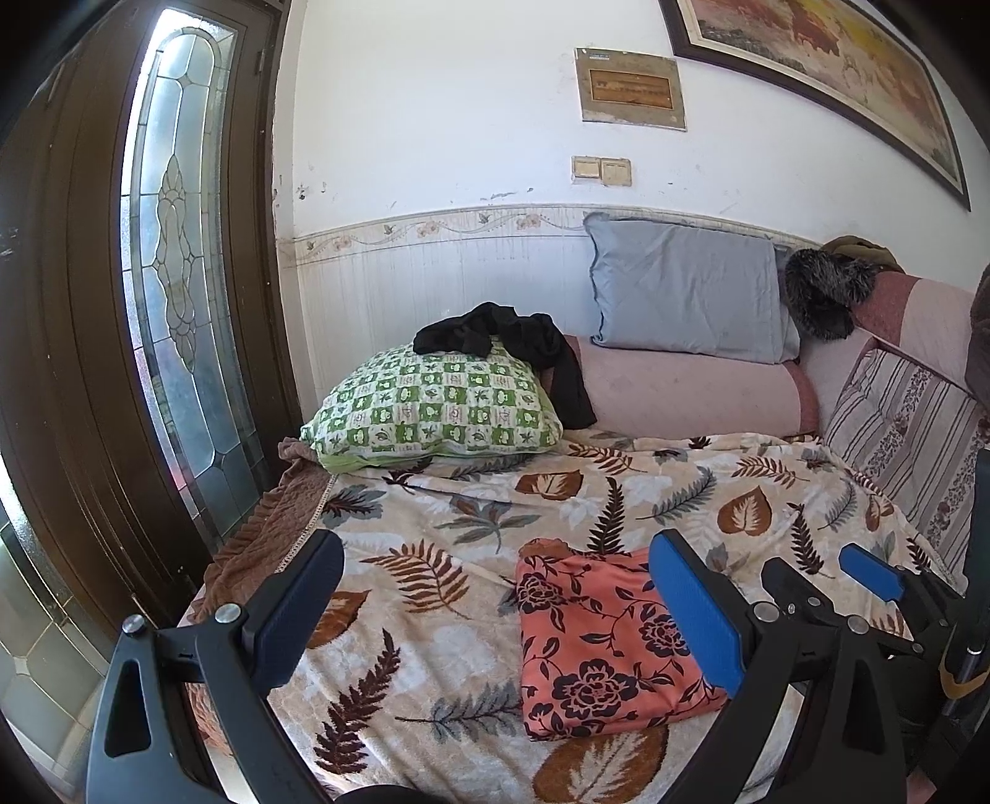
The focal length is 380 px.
Which is further into the scene, the coral floral garment at column 606, row 657 or the black garment at column 531, row 339? Format: JSON

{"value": "black garment"}

real length of the green checked pillow at column 403, row 406 (cm)? Roughly is fine. Format: JSON

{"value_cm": 49}

how far away is the grey pillow at column 672, row 286 from the black garment at column 531, row 339
Use cm. Roughly is fine. Format: JSON

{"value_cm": 41}

